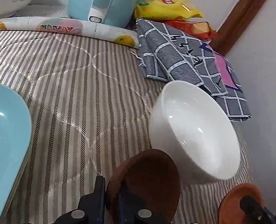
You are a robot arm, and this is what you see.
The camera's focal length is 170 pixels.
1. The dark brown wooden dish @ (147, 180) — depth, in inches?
5.0 in.
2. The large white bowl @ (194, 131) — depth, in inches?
8.4 in.
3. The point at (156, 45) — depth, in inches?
10.1 in.
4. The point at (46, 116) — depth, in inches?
6.2 in.
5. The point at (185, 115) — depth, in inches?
8.4 in.
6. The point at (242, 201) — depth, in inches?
6.3 in.
